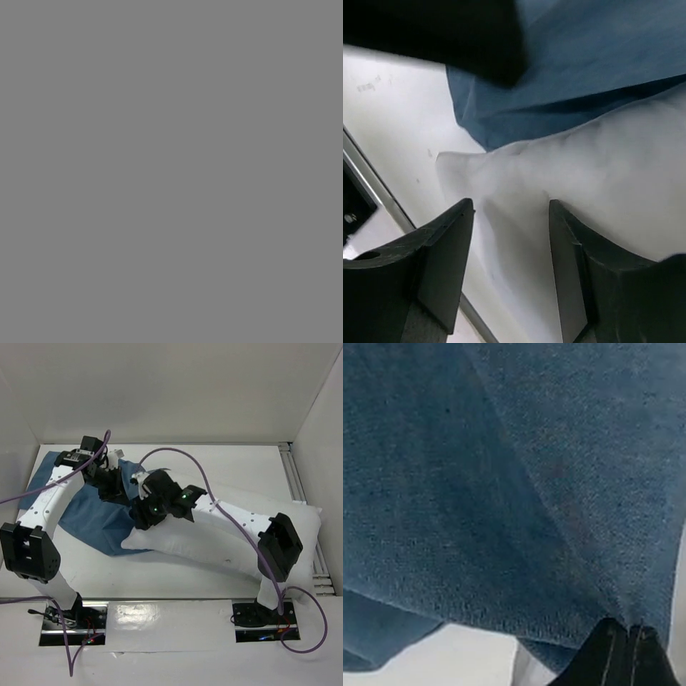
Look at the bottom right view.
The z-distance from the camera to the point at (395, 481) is 24 cm.
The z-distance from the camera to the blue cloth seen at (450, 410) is 23 cm.
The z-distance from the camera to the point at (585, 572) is 16 cm.
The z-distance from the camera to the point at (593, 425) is 17 cm.
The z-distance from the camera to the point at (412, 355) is 24 cm.
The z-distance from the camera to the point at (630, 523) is 15 cm.
